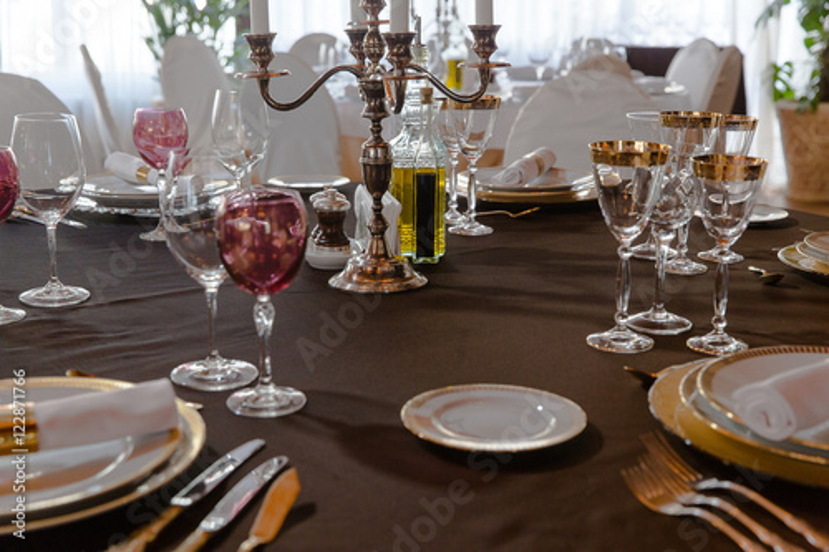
Lengthwise, the wine glass at <201, 259> comes in at around 0.21m.
The true length of the white dinner plate at <493, 418>, not its pixel size, is 0.15m.
Comparing the white dinner plate at <493, 418> with the gold-rimmed wine glass at <625, 221>, the object at greater depth is the gold-rimmed wine glass.
